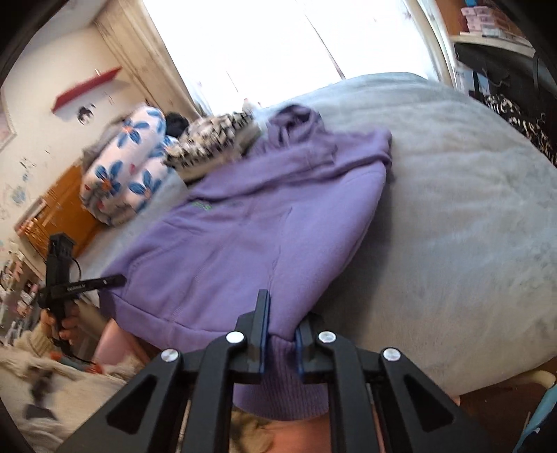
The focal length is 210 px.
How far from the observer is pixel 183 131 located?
124.1cm

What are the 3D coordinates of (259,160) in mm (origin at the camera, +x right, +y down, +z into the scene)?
(-50, -201, 515)

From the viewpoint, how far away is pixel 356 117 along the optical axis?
54.6 cm

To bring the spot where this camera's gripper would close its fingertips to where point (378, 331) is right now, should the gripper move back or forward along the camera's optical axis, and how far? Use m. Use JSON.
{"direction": "forward", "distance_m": 0.036}

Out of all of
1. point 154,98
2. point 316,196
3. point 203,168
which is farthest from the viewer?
point 154,98

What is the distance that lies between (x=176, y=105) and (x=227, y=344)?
6.247ft

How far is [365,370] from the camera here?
6.1cm

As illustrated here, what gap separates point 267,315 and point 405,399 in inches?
2.86

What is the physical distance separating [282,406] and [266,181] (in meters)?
0.40

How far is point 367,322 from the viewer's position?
0.18m

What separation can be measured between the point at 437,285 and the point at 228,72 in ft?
5.73

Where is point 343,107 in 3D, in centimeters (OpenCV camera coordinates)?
(23.3, -48.2, 64.1)

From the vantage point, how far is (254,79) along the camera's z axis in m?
1.23

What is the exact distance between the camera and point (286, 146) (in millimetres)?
547

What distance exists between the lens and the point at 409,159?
1.050 feet

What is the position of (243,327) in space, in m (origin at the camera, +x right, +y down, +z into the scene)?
(-0.016, 0.038, 0.087)

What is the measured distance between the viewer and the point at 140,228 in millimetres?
694

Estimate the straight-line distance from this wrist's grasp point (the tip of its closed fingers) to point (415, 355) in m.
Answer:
0.13

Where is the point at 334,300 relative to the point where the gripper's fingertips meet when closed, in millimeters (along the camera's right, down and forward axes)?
(55, 26, 79)

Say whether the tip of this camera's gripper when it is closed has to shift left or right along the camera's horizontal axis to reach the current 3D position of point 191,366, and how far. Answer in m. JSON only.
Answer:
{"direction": "left", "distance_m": 0.033}

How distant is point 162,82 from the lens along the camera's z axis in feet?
3.87

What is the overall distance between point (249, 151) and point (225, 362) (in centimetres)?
73.2

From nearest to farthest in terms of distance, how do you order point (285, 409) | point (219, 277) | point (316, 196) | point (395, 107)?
point (285, 409) < point (219, 277) < point (316, 196) < point (395, 107)

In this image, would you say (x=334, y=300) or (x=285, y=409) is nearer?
(x=285, y=409)

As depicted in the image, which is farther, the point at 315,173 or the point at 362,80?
the point at 362,80

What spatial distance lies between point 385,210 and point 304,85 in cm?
135.8

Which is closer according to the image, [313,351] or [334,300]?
[313,351]
